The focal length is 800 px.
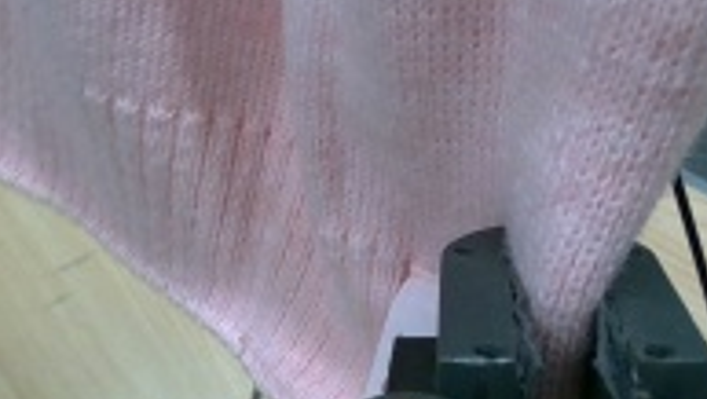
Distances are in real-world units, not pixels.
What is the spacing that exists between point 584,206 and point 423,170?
41mm

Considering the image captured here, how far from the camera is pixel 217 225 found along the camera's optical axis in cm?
16.9

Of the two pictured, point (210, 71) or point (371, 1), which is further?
point (210, 71)

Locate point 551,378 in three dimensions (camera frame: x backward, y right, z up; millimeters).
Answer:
(-92, 24, -21)

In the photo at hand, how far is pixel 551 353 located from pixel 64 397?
0.347m

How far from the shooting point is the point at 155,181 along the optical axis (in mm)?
168

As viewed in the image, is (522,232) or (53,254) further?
(53,254)

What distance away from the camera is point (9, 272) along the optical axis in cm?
45.8

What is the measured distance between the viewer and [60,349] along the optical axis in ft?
1.358

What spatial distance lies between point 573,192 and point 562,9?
2.0cm

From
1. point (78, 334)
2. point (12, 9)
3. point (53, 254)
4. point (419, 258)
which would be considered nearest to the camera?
point (419, 258)

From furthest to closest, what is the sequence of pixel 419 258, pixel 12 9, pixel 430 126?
pixel 12 9 → pixel 419 258 → pixel 430 126

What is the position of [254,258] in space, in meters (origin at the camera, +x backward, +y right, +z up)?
(-0.168, -0.019, -0.012)

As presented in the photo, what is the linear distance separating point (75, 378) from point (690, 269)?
0.312 meters

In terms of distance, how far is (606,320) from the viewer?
8.5 centimetres

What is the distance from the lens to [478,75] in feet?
0.340

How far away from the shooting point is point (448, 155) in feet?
0.383

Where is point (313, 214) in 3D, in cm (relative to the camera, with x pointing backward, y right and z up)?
(-15.6, -0.7, -0.3)

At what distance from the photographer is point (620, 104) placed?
78mm

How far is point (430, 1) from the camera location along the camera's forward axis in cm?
9.8

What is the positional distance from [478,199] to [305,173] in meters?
0.045

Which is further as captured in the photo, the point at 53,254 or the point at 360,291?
the point at 53,254

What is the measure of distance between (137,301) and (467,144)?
34.7cm
